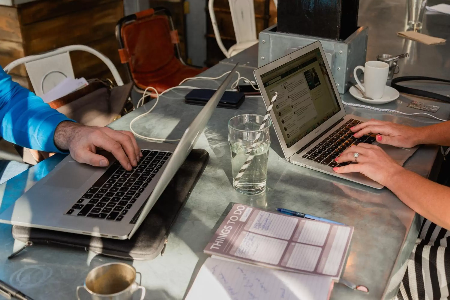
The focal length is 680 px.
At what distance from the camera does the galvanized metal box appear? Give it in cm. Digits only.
154.0
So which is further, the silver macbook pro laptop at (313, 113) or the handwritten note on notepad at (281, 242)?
silver macbook pro laptop
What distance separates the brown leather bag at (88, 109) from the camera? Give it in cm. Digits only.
162.8
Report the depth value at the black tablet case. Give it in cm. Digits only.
106.1
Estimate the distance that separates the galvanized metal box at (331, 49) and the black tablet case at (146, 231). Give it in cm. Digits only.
69.7
